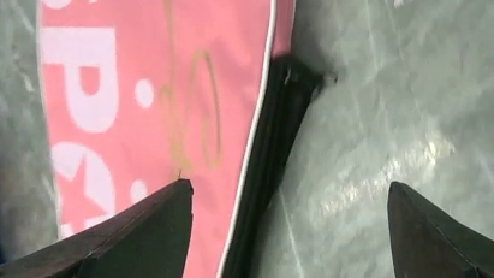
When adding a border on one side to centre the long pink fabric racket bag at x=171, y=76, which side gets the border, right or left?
left
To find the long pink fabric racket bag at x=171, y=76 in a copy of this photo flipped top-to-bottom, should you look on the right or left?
left
